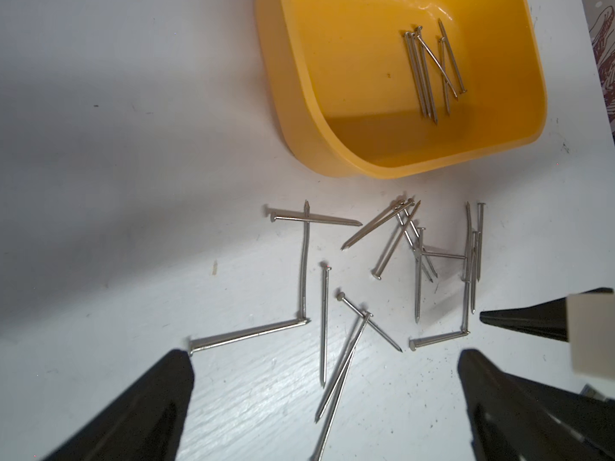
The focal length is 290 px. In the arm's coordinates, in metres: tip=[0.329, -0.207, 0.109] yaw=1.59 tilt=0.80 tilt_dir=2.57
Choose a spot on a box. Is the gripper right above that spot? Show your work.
Box: pixel (308, 81)
Going straight down, the gripper lands at: (249, 311)
Gap right in the image ≈ 0.005 m
Gap up in the image ≈ 0.108 m
Image right, in the arm's axes = (cos(yaw), sin(yaw)) = (cos(1.59), sin(1.59)) = (-0.019, 1.000)
Image up, in the arm's axes = (-sin(yaw), cos(yaw)) = (-1.000, -0.019)
Move = gap right · image right + gap up · image up = 0.005 · (-0.019, 1.000) + 0.108 · (-1.000, -0.019) = (-0.108, 0.003) m
New position = tip + move = (0.329, -0.207) + (-0.108, 0.003) = (0.221, -0.204) m
Length of the move = √((-0.108)² + 0.003²) = 0.108 m
Lined up (within 0.02 m)? 0.108 ≥ 0.02, so no
